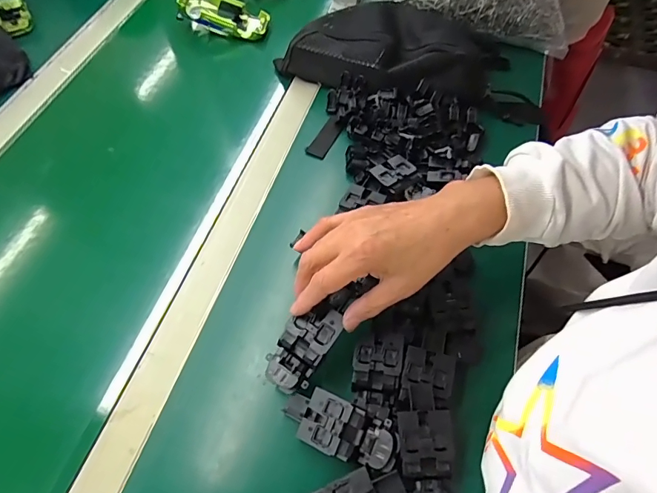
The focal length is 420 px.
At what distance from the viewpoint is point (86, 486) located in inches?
14.08

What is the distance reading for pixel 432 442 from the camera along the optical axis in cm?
34.6

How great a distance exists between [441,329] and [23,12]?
2.549 ft

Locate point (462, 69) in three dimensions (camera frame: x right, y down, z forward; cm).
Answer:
(17.8, -23.6, 55.6)

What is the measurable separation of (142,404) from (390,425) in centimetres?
22.2

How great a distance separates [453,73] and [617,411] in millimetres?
460

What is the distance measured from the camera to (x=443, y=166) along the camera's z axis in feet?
1.61

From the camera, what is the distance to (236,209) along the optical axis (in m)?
0.48

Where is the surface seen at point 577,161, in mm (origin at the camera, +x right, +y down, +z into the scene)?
(199, -68, 333)

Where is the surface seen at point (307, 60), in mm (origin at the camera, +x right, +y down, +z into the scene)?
(-28, -248, 564)

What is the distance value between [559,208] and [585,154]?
0.167 feet

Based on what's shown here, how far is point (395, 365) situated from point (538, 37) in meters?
0.53

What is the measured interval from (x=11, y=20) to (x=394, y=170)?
25.56 inches

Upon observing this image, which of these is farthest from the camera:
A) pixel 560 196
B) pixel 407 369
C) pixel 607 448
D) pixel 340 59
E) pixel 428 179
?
pixel 340 59

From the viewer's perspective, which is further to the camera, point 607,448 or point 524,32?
point 524,32

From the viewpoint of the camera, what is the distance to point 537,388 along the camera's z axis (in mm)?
275

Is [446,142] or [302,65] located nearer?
[446,142]

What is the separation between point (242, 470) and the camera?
676 millimetres

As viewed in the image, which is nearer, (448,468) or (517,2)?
(448,468)

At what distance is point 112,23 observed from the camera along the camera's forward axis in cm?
69.2

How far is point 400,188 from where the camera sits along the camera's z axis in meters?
0.47

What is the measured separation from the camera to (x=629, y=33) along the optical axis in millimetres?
1817

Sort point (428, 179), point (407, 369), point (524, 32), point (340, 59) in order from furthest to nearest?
point (524, 32) > point (340, 59) > point (428, 179) > point (407, 369)
